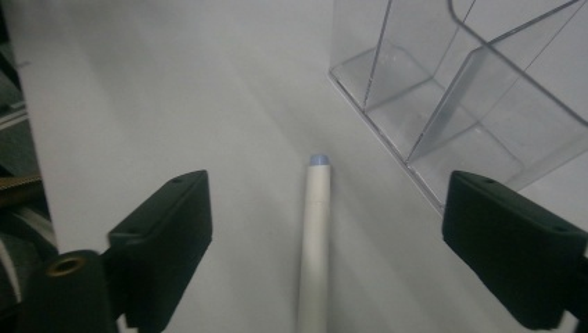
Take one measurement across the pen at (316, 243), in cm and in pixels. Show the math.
Real size ≈ 1.2 cm
Edge pixels: (303, 243), (328, 244)
Apparent size = √((328 − 303)² + (244 − 243)²) = 25 px
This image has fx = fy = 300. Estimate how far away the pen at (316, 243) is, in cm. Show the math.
Distance from the camera = focal length × real size / apparent size = 300 × 1.2 / 25 = 14.4 cm
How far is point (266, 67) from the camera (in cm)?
20.9
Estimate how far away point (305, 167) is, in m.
0.173
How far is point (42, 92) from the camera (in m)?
0.203
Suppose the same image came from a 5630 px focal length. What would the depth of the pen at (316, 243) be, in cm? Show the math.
Distance from the camera = focal length × real size / apparent size = 5630 × 1.2 / 25 = 270.2 cm
